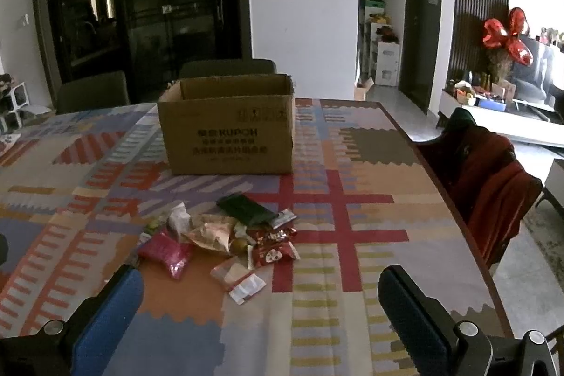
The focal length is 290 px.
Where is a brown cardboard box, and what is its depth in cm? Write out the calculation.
Location: (219, 124)
Opposite edges: (160, 126), (293, 123)
Size in pixels = √((293 - 160)² + (126 - 123)²) = 133 px
True size ≈ 22.8 cm
Distance from the camera = focal length · true size / size in pixels = 290 · 22.8 / 133 = 49.7 cm
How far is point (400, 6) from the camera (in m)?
2.83
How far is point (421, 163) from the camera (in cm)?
54.0
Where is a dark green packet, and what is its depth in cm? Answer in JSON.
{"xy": [237, 204], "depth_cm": 43.9}
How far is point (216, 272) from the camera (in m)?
0.34
